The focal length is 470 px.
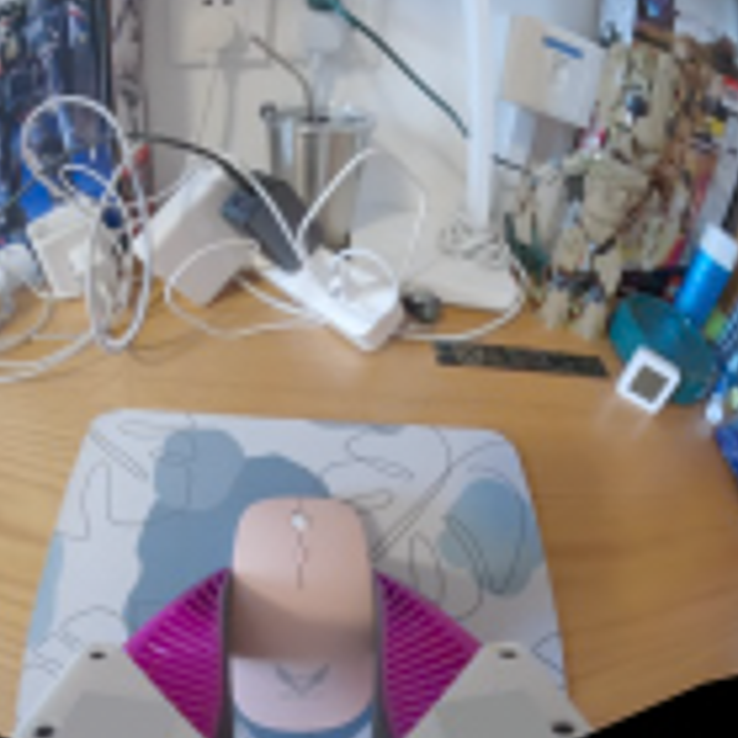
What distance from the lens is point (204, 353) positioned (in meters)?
0.30

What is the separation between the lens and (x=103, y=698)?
6.5cm

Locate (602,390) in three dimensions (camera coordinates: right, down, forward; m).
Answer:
(0.190, 0.014, 0.340)

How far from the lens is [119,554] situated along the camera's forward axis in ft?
0.63

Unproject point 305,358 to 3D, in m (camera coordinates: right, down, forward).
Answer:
(-0.043, -0.007, 0.312)

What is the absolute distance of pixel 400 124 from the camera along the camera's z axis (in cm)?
39.4

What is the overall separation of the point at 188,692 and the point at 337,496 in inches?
6.50

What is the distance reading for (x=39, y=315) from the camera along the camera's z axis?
1.010 ft

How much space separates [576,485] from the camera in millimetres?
270

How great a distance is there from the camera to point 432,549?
0.737 ft

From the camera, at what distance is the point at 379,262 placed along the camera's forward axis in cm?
36.5

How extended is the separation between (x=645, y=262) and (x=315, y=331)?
36.1 centimetres

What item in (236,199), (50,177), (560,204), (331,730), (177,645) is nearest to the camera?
(177,645)

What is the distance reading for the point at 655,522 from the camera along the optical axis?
0.841 feet

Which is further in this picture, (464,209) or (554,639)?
(464,209)

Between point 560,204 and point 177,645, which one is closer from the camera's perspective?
point 177,645

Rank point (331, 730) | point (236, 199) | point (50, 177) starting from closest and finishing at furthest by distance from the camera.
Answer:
point (331, 730) < point (236, 199) < point (50, 177)

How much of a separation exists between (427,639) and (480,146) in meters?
0.35

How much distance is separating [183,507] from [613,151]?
37.4 cm

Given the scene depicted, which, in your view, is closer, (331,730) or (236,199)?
(331,730)

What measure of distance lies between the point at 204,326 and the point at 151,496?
143 mm

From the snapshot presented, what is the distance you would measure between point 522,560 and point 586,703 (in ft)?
0.31

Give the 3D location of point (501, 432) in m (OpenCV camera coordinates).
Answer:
(0.087, 0.040, 0.292)
